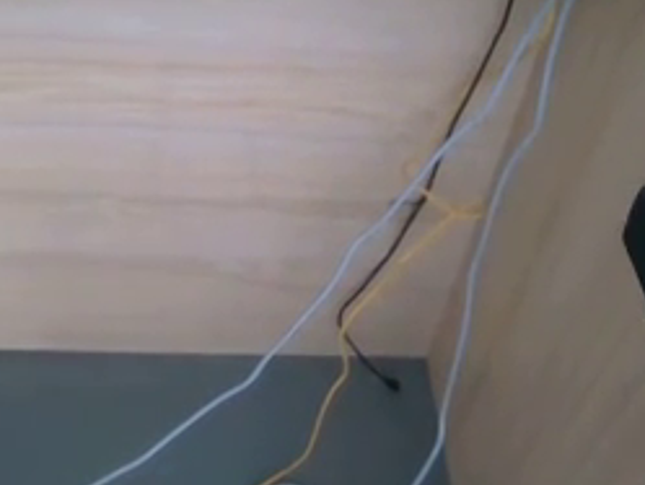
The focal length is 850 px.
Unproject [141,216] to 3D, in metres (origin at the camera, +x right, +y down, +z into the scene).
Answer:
(-0.232, -0.031, 1.099)

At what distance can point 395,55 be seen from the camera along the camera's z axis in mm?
960

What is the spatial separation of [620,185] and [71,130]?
0.593 meters

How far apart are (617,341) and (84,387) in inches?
29.77

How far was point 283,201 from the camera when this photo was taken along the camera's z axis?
1100 mm

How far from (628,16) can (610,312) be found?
0.267 meters

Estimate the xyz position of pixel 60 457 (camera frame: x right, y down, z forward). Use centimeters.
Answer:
(-35.9, 29.7, 116.5)

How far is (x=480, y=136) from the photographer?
1.042m

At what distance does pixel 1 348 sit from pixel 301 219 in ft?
1.669

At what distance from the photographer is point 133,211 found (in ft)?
3.589

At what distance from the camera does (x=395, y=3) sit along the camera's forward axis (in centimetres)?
91.5

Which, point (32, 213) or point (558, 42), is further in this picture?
point (32, 213)

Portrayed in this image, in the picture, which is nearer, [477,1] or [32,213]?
[477,1]

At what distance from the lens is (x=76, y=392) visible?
123.0cm

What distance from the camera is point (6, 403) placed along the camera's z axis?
1.203 meters

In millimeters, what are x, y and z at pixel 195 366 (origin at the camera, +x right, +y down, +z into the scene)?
(-190, 188, 1286)

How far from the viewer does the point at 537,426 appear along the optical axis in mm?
965

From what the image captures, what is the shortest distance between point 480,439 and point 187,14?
638 millimetres

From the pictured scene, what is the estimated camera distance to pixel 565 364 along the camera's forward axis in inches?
35.69

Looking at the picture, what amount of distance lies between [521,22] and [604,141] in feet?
0.582
